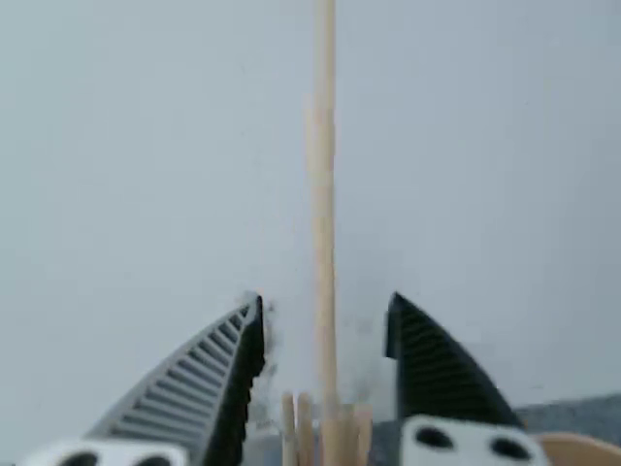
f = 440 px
Pixel (130, 427) sits 0.078 meters from the camera.
Pixel (190, 431) sits 0.077 meters from the camera.
Pixel (597, 429) sits 0.314 meters from the camera.
